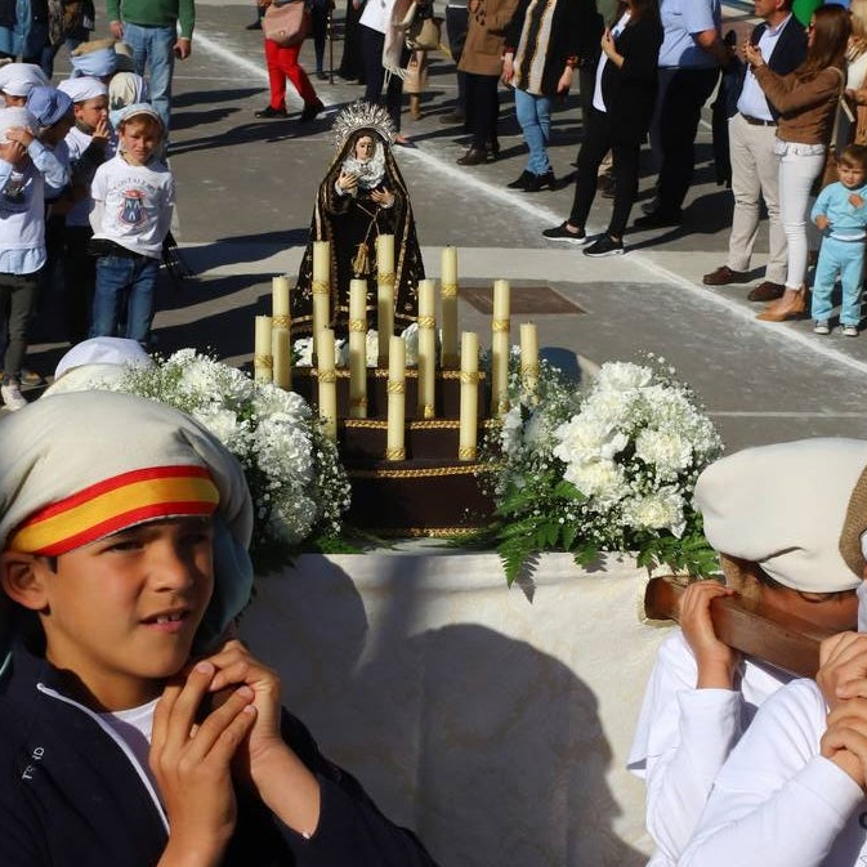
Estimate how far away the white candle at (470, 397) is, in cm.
471.9
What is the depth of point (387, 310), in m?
5.215
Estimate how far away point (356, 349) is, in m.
4.891
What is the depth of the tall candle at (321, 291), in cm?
540.2
